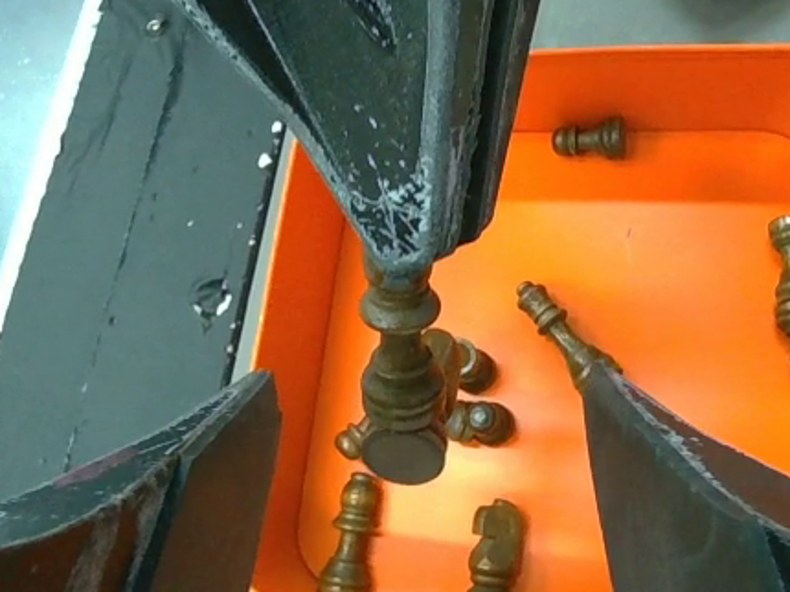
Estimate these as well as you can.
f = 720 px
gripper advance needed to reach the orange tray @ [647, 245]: 0.107 meters
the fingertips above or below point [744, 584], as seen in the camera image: above
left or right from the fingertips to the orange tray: right
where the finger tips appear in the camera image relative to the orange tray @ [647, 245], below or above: below
